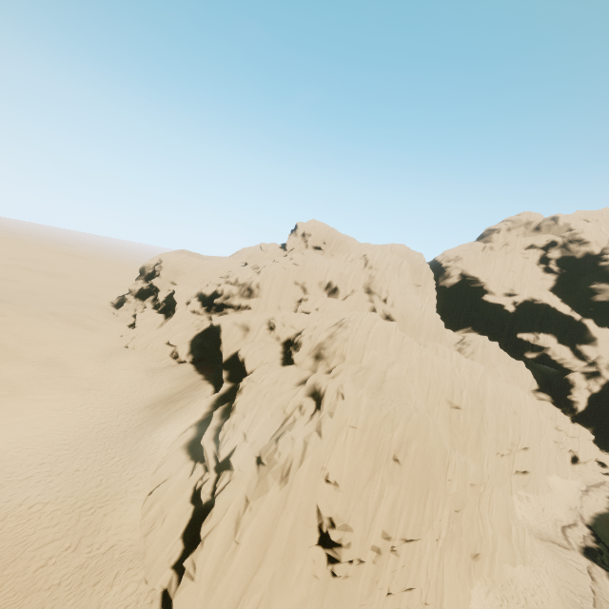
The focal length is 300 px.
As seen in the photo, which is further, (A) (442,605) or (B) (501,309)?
(B) (501,309)

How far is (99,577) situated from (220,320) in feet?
93.3

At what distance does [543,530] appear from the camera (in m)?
28.9

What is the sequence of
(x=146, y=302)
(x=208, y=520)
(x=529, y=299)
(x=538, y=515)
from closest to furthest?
(x=208, y=520) < (x=538, y=515) < (x=529, y=299) < (x=146, y=302)

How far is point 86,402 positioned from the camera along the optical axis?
27.0 meters

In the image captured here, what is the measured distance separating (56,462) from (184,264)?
48.7 metres

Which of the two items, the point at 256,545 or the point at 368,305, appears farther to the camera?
the point at 368,305

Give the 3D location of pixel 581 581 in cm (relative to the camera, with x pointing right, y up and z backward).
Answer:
(2179, -2179, -2392)

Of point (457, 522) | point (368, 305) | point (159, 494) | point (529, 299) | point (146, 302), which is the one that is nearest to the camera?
point (159, 494)

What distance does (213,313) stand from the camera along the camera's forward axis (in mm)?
46562

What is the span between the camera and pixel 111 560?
1482cm

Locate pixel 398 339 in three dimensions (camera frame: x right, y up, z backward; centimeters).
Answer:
(983, -364, -3194)

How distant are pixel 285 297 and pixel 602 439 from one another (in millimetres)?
51077

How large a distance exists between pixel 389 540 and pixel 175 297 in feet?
152

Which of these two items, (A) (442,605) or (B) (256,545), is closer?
(B) (256,545)

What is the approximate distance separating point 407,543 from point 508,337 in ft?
162

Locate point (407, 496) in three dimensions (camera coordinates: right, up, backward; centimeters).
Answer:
(556, -1032, -1639)

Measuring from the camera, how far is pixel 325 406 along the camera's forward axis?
1950 centimetres

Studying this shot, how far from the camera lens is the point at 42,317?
4250 centimetres

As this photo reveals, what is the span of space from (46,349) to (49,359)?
2.37m

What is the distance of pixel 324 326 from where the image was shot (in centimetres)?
3036

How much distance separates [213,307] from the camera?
46.8 meters

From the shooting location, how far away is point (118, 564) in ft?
48.1
